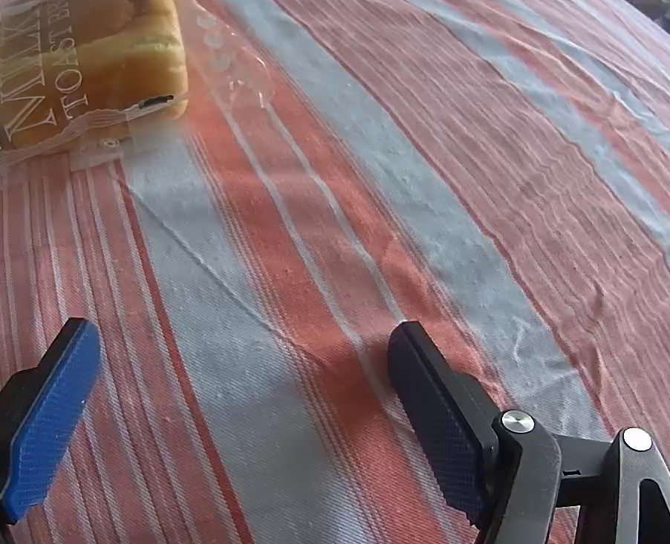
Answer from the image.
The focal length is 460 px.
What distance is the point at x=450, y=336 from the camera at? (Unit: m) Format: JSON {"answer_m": 0.134}
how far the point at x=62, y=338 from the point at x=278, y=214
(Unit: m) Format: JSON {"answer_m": 0.078}
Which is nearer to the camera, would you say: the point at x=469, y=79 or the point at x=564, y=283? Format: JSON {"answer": "point at x=564, y=283"}
